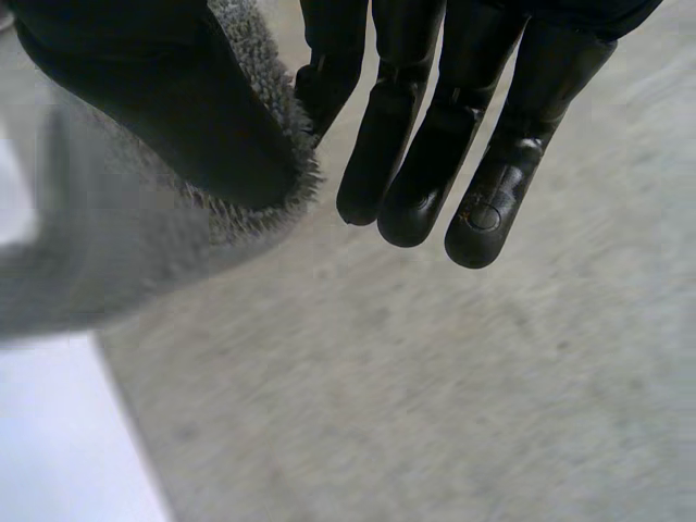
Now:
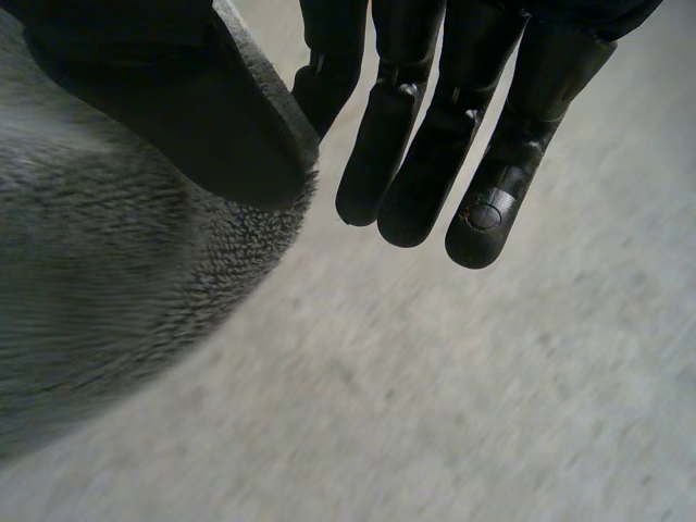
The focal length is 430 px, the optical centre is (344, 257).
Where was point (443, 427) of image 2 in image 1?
[614, 390]
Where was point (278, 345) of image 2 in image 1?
[457, 283]
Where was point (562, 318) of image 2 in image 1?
out of view
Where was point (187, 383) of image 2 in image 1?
[373, 303]
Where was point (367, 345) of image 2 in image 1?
[543, 296]
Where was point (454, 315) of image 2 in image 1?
[643, 281]
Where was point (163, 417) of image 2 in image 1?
[352, 328]
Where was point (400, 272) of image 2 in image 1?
[588, 229]
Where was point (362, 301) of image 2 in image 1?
[544, 253]
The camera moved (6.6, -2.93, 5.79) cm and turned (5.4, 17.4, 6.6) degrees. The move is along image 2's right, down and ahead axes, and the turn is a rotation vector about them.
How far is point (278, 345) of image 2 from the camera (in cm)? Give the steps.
Same point in image 1: (457, 283)
Lens distortion: small
Corrected for the turn = (457, 283) rotated by (-5.4, -17.4, -6.6) degrees = (329, 317)
Shift in x = 329 − 278 = 51 px
Pixels from centre = 329 − 344 = -15 px
Depth = (focal length × move right − pixels from centre × move ahead) / shift = (430 × 6.6 − (-15) × 5.79) / 51 = (2838 − (-86.85)) / 51 = 2924.85 / 51 = 57.4 cm
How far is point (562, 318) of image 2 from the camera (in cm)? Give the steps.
Same point in image 1: out of view, so can't triangulate
Estimated depth ≈ 66.0 cm
